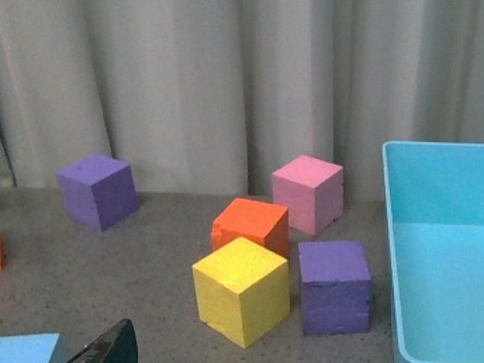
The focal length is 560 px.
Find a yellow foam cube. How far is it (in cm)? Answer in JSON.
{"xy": [242, 286], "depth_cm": 44.9}
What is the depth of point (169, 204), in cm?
69.5
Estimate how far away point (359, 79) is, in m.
0.676
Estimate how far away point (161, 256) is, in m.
0.598
